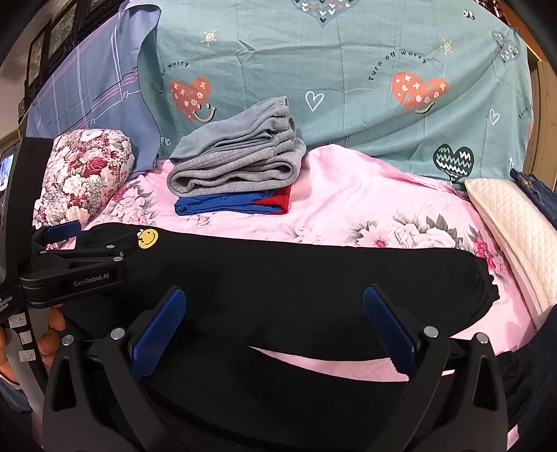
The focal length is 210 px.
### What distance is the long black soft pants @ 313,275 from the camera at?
27.2 centimeters

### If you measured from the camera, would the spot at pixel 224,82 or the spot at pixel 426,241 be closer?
the spot at pixel 426,241

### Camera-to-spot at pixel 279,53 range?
37.4 centimeters

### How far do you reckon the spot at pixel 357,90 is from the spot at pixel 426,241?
35.7 centimeters

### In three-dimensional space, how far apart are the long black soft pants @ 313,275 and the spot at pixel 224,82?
48.8 centimeters

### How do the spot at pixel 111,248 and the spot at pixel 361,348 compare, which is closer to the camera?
the spot at pixel 111,248

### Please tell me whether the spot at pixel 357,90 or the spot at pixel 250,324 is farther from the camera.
the spot at pixel 357,90

